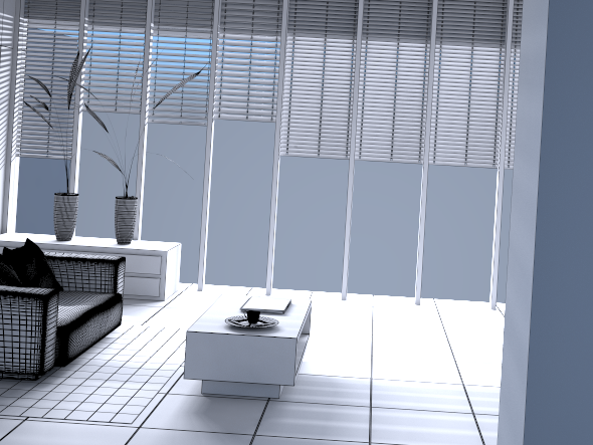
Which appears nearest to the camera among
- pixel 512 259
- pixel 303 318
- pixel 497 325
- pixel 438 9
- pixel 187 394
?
pixel 512 259

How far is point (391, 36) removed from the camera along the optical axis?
8.40 m

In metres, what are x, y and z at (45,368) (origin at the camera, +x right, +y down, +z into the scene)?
(-1.47, 0.85, 5.47)

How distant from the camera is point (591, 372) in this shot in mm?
2270

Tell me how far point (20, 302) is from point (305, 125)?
3.86m

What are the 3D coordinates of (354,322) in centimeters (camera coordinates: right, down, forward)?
(49, 84, 759)

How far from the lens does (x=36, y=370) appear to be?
5.43 meters

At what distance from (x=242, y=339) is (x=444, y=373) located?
160 cm

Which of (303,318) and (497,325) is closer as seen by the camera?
(303,318)

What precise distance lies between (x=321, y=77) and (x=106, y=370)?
12.5ft

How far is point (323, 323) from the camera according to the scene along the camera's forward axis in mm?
7501

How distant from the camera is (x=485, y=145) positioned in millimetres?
8428

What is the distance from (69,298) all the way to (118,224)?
6.10ft

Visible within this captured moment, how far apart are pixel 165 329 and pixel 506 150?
3.65 meters

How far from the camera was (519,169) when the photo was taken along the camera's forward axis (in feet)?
7.02

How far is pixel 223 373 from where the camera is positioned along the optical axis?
5335mm

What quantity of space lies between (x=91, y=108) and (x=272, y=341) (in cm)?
431

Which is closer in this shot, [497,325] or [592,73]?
[592,73]

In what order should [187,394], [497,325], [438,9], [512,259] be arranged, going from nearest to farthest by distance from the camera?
[512,259], [187,394], [497,325], [438,9]

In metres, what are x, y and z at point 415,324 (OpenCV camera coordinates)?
(1.02, 0.87, 7.63)

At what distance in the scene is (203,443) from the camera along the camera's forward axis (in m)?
4.64

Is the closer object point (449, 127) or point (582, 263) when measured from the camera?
point (582, 263)

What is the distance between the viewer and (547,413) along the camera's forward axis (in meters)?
2.29
